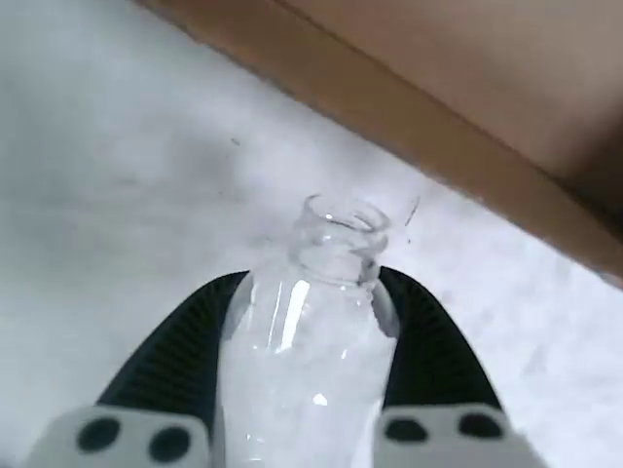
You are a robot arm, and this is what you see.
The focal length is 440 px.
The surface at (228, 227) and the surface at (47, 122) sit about 7.1 cm from each other.
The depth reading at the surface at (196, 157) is 15.1 cm.
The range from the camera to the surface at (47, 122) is 15.2 cm.
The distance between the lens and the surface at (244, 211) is 15.9 cm.
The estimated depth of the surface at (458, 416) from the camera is 7.7 cm.
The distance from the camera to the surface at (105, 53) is 13.9 cm.
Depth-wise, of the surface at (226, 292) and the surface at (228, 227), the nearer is the surface at (226, 292).
